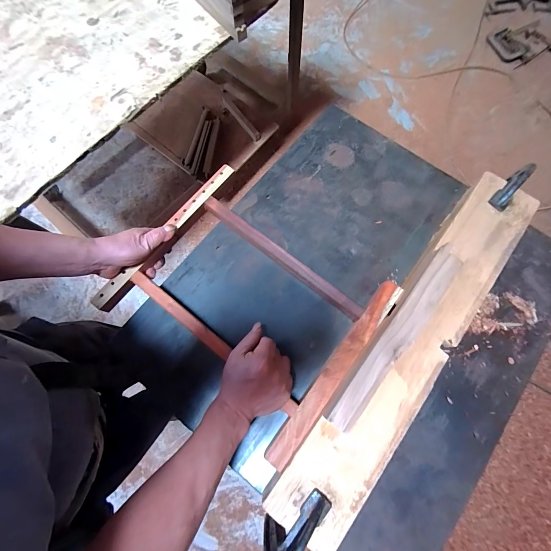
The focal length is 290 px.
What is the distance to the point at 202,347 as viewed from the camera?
473 mm

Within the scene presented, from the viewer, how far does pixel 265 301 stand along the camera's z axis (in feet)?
1.640

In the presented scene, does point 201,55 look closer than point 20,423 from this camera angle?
No

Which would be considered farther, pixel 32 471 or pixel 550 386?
pixel 550 386

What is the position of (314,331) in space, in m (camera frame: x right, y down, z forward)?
(0.065, 0.094, 0.479)

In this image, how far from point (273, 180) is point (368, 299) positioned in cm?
28.4

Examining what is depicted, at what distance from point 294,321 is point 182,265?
0.219m

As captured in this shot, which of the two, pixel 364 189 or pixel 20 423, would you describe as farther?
pixel 364 189

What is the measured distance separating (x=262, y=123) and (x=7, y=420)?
5.211 feet

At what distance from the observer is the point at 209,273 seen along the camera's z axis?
49.9 cm

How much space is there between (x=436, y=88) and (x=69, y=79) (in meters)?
1.888

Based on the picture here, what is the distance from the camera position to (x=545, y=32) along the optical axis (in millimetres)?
1812

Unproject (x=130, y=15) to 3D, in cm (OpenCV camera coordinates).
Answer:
(-38.9, -69.8, 76.7)

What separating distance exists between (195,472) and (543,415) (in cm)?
150.8

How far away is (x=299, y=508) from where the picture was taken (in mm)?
365

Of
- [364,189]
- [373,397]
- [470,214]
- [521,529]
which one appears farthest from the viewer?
[521,529]

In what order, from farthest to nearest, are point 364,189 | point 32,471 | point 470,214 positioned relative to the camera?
point 364,189
point 470,214
point 32,471

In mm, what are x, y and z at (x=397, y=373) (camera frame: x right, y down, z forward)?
(177, 142, 413)

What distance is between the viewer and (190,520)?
29.7 centimetres

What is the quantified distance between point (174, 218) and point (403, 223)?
0.416 metres

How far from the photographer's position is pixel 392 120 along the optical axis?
1584 millimetres

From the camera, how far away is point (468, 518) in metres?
1.080

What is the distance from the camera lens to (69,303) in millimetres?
1308
